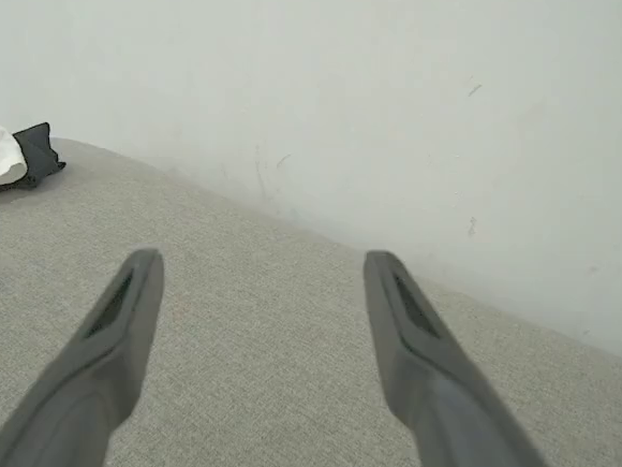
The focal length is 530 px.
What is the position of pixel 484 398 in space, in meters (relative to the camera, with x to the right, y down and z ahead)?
(0.023, 0.022, 0.076)

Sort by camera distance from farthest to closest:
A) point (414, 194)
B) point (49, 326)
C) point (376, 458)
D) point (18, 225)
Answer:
point (414, 194), point (18, 225), point (49, 326), point (376, 458)

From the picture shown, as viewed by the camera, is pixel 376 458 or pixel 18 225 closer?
pixel 376 458

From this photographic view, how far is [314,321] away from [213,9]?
40.0cm

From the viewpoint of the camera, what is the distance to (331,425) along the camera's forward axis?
27.1 centimetres

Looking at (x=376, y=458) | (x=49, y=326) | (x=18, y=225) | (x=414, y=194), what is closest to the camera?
(x=376, y=458)

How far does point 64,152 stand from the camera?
1.848 feet

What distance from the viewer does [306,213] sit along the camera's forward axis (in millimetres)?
623

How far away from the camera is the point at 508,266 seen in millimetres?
511

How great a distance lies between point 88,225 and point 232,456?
0.25 metres

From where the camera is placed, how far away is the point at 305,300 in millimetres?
366

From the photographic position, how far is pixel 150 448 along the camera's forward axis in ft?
0.81

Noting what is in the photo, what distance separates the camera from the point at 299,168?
60.1 centimetres

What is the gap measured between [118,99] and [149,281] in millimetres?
712

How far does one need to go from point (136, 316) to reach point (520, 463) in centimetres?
6.1

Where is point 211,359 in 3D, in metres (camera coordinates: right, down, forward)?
(-0.056, 0.070, 0.299)

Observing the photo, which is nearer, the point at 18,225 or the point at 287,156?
the point at 18,225

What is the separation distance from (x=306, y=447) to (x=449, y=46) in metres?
0.35

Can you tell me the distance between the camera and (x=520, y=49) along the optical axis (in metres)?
0.43

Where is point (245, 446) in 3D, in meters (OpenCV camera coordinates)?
(-0.032, 0.099, 0.253)

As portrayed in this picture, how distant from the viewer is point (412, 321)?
93mm

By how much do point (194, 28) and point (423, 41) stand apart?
28.3 cm

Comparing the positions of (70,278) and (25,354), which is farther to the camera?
(70,278)
